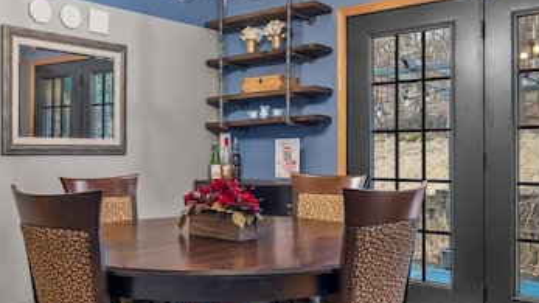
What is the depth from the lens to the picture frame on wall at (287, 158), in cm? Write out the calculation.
Opposite edges: (287, 138), (287, 178)
True span across the line of sight ≈ 30.7 cm
Span in pixels = 178 − 138 = 40 px
Focal length ≈ 580 px
Distance from the camera = focal length × true span / span in pixels = 580 × 30.7 / 40 = 445.1 cm
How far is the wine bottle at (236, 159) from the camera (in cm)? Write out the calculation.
Opposite edges: (236, 137), (236, 179)
True span across the line of sight ≈ 33.6 cm
Span in pixels = 179 − 137 = 42 px
Distance from the camera = focal length × true span / span in pixels = 580 × 33.6 / 42 = 464.0 cm
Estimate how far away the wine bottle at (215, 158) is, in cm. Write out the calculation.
Opposite edges: (214, 141), (214, 179)
True span across the line of sight ≈ 30.1 cm
Span in pixels = 179 − 141 = 38 px
Distance from the camera = focal length × true span / span in pixels = 580 × 30.1 / 38 = 459.4 cm
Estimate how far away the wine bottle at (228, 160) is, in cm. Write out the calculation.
Opposite edges: (226, 135), (227, 179)
True span across the line of sight ≈ 34.8 cm
Span in pixels = √((227 − 226)² + (179 − 135)²) = 44 px
Distance from the camera = focal length × true span / span in pixels = 580 × 34.8 / 44 = 458.7 cm
